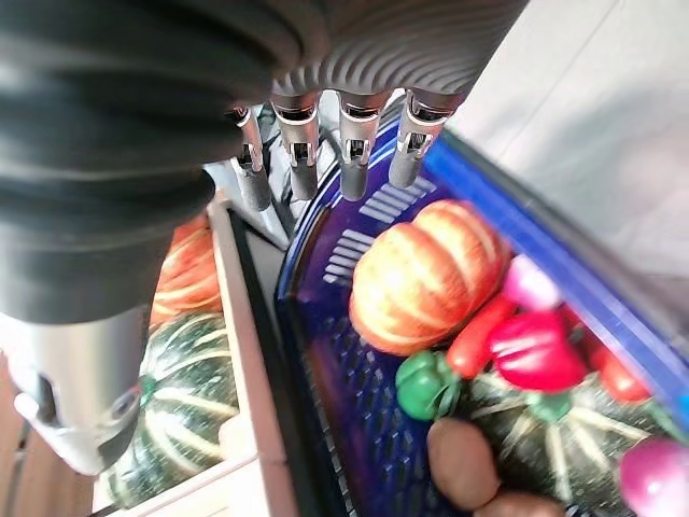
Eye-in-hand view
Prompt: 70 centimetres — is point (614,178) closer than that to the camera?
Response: yes

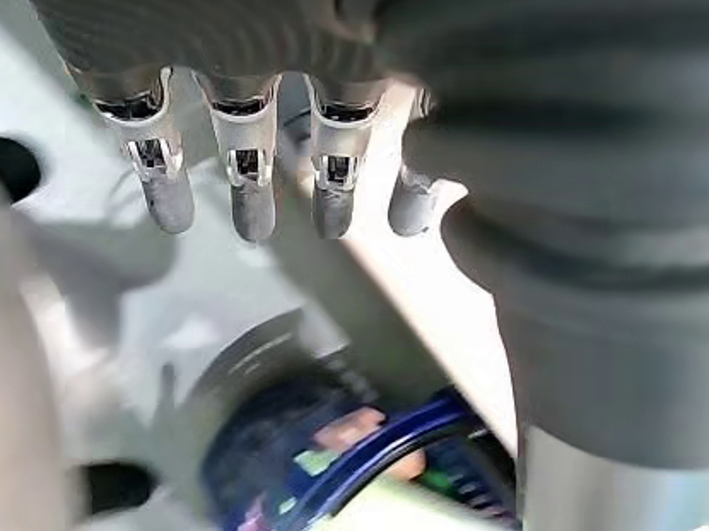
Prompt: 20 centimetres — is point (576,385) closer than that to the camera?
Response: yes

